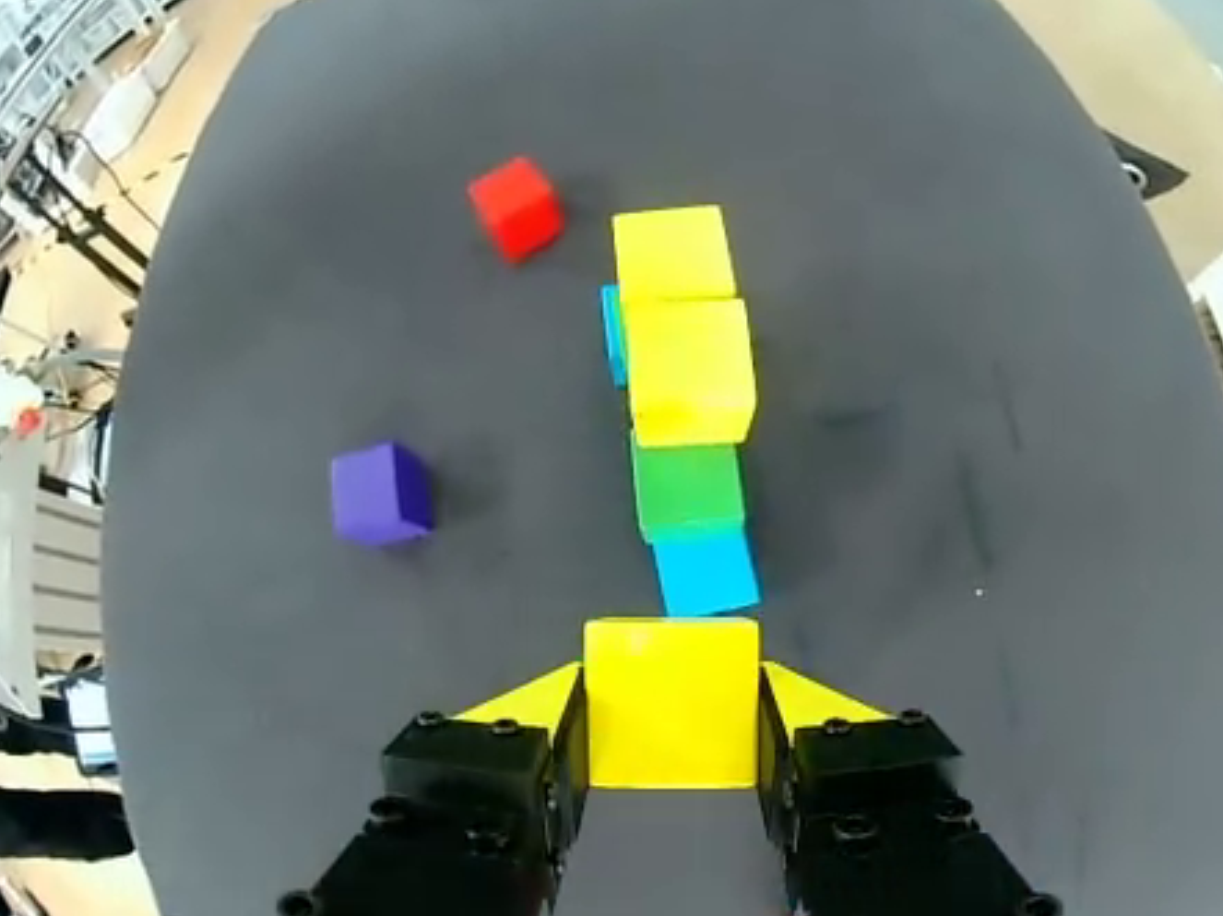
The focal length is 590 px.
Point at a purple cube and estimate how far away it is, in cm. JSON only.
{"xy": [383, 505], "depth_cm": 18.9}
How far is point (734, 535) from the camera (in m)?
0.19
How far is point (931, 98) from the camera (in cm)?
28.8
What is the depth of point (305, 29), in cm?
32.8
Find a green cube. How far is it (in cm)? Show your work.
Pixel: (684, 485)
Opposite edges: (634, 492), (739, 482)
Size in the image = √((739 − 634)² + (492 − 482)²) = 105 px
True size ≈ 2.9 cm
Depth = focal length × true size / size in the image = 590 × 2.9 / 105 = 16.3 cm
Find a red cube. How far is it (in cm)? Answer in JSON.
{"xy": [518, 203], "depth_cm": 22.6}
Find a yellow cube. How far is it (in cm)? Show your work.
Pixel: (690, 361)
Opposite edges: (686, 302), (693, 443)
Size in the image = √((693 − 686)² + (443 − 302)²) = 141 px
True size ≈ 3.6 cm
Depth = focal length × true size / size in the image = 590 × 3.6 / 141 = 15.1 cm
